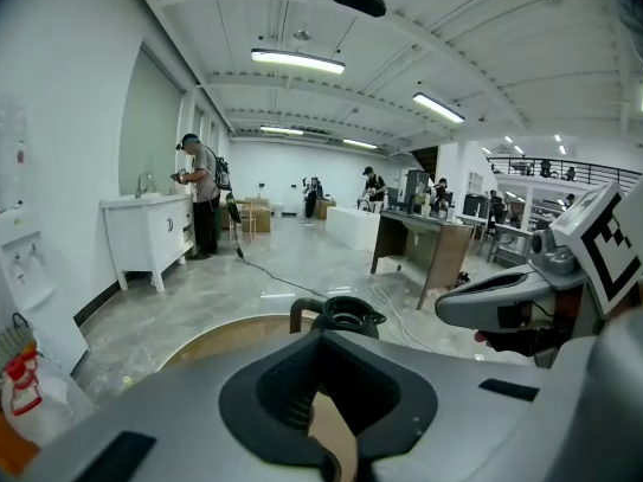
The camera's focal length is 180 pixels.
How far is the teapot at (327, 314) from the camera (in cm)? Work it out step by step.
True size: about 18.1 cm
Opposite edges: (290, 312), (385, 318)
Size in the image = sqrt((385 - 290)^2 + (318 - 312)^2) = 95 px
Depth = focal length * true size / size in the image = 180 * 18.1 / 95 = 34.3 cm
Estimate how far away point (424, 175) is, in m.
5.150
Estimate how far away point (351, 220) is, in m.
3.105
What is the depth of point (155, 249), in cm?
120.5
